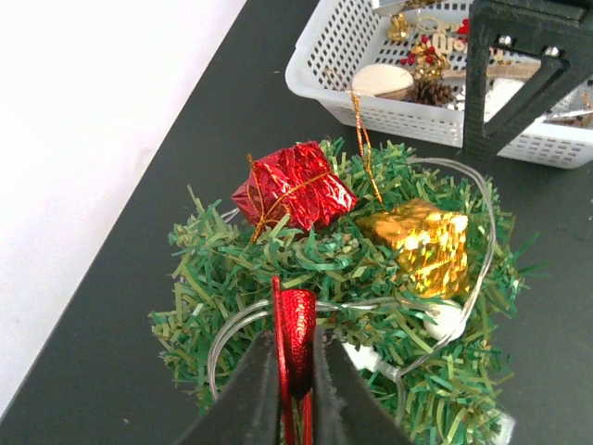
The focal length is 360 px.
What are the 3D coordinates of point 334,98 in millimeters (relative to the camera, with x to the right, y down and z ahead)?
(38, -132, 380)

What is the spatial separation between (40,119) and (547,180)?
0.57m

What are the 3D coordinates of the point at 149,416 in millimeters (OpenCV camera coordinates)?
(-172, 221, 418)

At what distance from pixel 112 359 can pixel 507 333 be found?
17.96 inches

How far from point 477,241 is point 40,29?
0.50 m

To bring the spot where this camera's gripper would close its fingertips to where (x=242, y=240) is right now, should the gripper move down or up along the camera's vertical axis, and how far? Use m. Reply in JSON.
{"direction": "up", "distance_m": 0.027}

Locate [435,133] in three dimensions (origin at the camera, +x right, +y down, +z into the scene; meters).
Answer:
(0.151, -0.101, 0.400)

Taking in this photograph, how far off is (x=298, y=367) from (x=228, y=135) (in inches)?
19.66

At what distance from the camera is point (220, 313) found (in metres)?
0.14

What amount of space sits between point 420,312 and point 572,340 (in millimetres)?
280

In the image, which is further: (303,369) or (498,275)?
(498,275)

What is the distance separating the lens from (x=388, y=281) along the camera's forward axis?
5.20 inches

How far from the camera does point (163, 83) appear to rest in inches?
22.16

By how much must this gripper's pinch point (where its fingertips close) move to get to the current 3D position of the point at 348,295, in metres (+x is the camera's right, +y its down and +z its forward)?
(0.018, -0.008, 0.037)

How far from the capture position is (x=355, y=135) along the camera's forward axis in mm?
473

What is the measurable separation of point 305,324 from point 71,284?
1.784 feet

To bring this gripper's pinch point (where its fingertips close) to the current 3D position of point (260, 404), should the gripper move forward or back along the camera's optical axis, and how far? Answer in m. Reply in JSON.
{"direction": "back", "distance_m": 0.036}

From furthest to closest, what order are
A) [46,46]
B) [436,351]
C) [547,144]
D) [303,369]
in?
[46,46] > [547,144] > [436,351] > [303,369]

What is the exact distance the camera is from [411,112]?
0.34m

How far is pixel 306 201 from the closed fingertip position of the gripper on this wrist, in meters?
0.06

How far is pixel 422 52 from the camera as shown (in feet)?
1.54

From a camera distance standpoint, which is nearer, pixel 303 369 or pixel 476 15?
pixel 303 369

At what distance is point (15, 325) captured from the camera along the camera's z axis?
47.0 cm

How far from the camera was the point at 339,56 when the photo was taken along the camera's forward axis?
1.529ft

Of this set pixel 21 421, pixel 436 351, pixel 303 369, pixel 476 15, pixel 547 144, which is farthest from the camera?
pixel 21 421

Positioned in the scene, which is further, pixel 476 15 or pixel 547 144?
pixel 547 144

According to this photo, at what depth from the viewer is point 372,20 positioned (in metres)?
0.50
